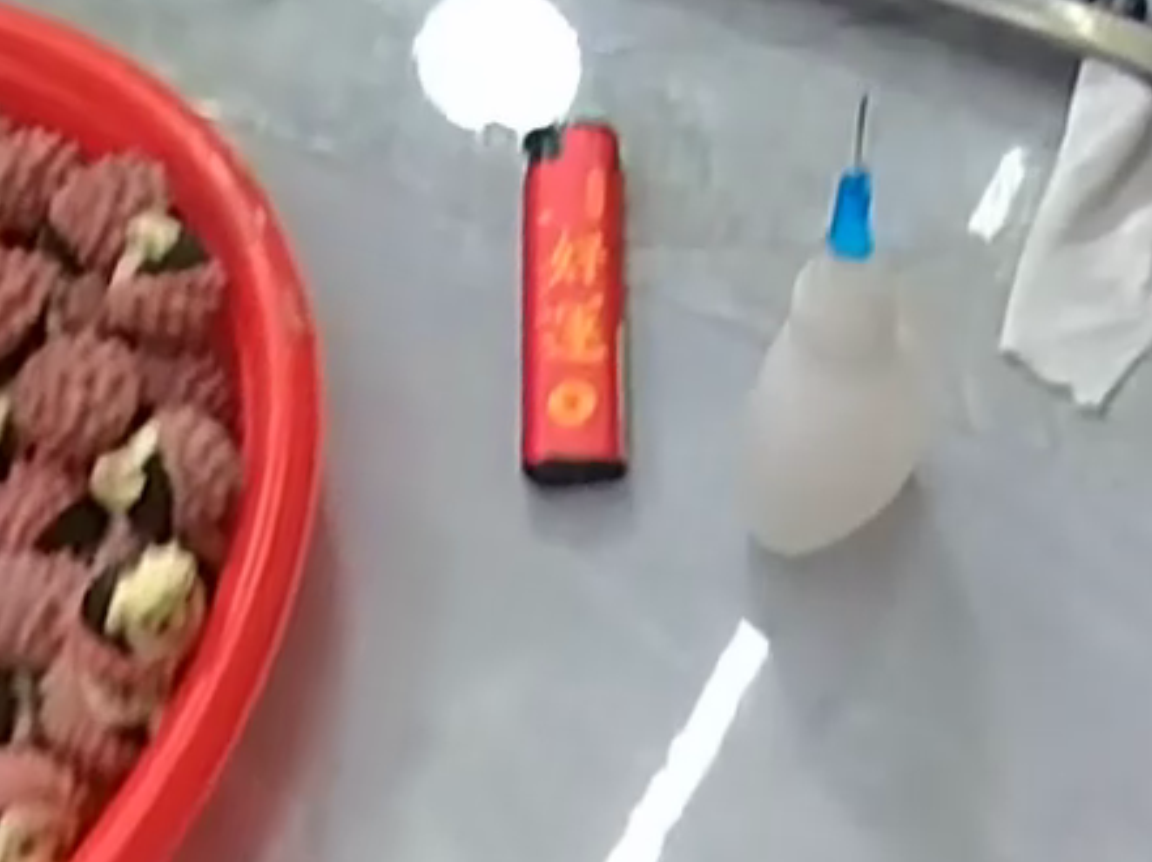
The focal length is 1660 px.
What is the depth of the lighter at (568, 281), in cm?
31.4
